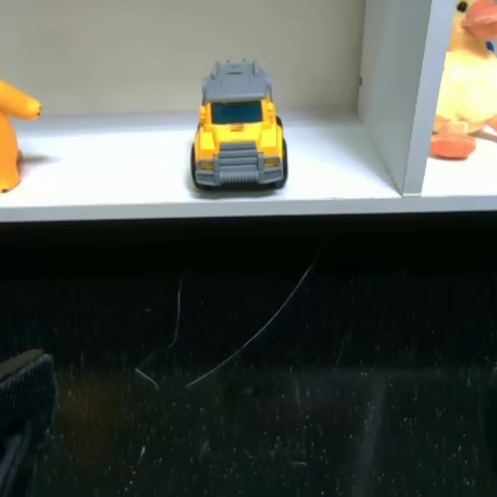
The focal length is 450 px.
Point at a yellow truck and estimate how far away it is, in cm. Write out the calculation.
Position in the image: (238, 151)
Edge pixels: (200, 126), (282, 124)
Apparent size = sqrt((282 - 200)^2 + (126 - 124)^2) = 82 px
True size: about 5.3 cm
Distance = focal length * true size / apparent size = 450 * 5.3 / 82 = 29.1 cm
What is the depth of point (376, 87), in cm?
35.4
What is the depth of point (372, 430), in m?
0.254
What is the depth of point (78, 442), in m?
0.256
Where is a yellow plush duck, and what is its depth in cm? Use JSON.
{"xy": [474, 82], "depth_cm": 32.9}
